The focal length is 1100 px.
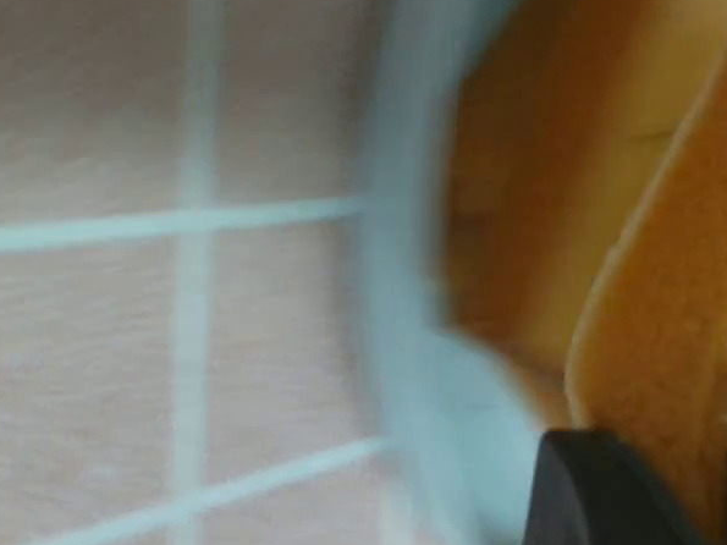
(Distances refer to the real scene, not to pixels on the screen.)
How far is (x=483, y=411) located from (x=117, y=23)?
97mm

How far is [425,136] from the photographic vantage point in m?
0.161

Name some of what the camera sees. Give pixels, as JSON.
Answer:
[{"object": "brown crust", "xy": [697, 275]}]

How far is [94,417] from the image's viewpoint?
0.139 meters

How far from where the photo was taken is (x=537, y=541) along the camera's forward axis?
11.4cm

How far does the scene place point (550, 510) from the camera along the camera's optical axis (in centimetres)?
10.8

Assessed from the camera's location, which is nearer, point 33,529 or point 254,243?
point 33,529

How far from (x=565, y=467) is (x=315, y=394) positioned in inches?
2.75

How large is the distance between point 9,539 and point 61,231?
3.8cm

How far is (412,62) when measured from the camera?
16.4 cm

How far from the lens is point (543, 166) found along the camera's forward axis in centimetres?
15.5

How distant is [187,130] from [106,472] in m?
0.046

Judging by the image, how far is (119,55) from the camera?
0.438ft

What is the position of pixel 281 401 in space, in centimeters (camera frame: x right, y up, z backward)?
(-1.2, -1.9, -16.6)

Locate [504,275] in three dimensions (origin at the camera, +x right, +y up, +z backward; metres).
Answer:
(0.019, 0.000, -0.154)

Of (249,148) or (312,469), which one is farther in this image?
(312,469)

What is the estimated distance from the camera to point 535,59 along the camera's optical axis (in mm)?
160

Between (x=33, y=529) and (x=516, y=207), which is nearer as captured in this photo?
(x=33, y=529)
